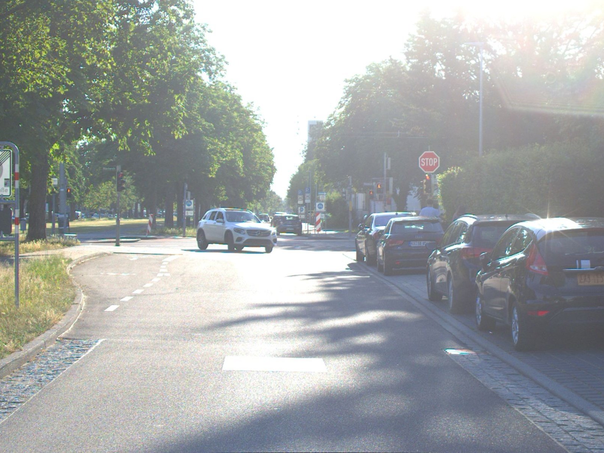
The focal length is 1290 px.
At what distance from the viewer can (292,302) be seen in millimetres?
21810

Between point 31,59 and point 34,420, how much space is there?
17.8 metres

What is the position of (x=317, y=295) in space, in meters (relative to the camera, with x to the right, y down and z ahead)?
(0.28, 1.27, 24.00)

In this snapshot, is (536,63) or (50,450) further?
(536,63)

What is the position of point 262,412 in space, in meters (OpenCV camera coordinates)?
(-0.31, 1.44, 10.11)

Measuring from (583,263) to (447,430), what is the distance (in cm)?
494

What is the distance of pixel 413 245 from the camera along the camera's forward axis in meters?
30.7

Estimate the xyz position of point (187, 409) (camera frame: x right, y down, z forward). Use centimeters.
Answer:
(-89, 142, 1008)

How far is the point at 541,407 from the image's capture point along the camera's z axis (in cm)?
1077

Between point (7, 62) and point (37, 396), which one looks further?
point (7, 62)

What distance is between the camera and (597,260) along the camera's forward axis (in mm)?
14937

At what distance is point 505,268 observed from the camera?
52.6 feet

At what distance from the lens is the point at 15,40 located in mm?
24730

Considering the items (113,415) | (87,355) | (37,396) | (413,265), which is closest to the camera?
(113,415)

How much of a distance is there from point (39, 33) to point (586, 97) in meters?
16.7

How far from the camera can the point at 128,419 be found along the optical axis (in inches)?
383

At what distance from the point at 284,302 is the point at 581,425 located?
1217 centimetres

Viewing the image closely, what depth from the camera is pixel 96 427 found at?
367 inches

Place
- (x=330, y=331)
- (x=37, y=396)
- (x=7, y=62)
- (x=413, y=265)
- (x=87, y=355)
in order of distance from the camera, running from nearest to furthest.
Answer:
1. (x=37, y=396)
2. (x=87, y=355)
3. (x=330, y=331)
4. (x=7, y=62)
5. (x=413, y=265)

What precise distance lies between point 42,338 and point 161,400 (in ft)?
13.9

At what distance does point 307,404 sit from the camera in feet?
34.3

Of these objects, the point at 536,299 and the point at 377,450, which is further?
the point at 536,299

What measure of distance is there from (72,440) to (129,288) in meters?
15.9
